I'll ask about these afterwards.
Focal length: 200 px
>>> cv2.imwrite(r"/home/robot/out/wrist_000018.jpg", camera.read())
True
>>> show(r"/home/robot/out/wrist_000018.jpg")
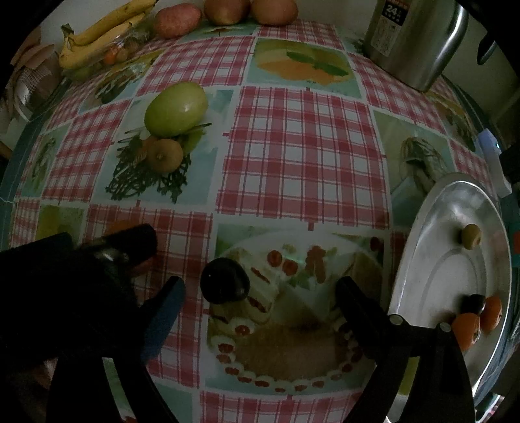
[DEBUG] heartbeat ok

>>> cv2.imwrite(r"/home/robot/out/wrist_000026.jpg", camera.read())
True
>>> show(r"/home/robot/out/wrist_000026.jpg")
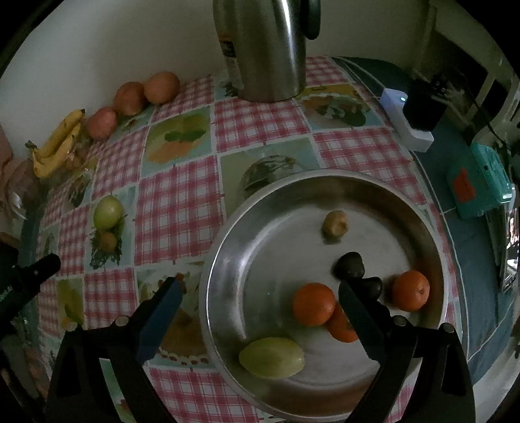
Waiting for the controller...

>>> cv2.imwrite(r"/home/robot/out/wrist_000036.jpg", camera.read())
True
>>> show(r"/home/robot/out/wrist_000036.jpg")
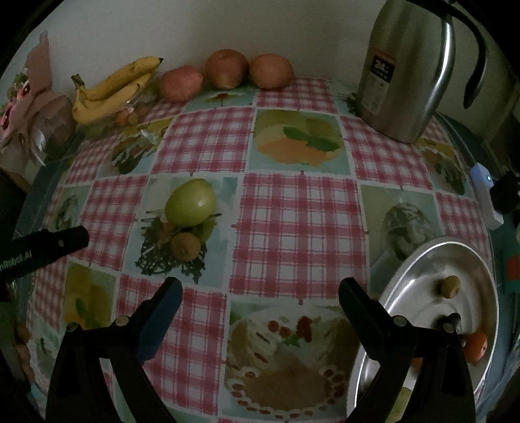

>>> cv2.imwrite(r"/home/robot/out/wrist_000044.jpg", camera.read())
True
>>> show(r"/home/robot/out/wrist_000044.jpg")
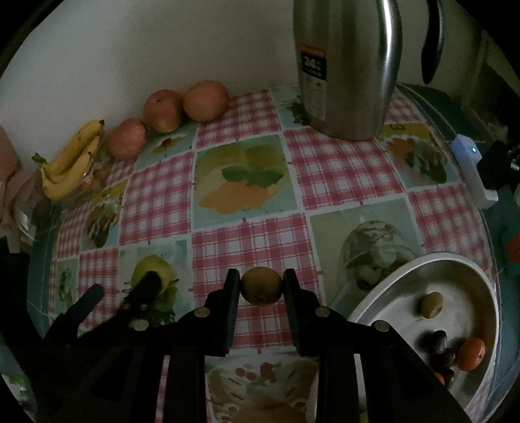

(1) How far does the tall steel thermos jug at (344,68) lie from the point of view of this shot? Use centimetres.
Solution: 13.9
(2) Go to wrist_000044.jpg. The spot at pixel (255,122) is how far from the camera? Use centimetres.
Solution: 26.0
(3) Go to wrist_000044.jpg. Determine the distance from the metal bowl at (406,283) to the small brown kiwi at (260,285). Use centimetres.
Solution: 12.8
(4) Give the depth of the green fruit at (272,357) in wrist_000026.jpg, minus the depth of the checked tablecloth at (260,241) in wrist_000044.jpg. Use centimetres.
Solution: -6.5
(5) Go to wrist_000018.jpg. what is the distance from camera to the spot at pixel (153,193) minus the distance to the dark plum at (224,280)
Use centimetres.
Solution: 3.1
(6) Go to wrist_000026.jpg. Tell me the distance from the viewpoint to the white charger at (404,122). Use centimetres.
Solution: 19.5
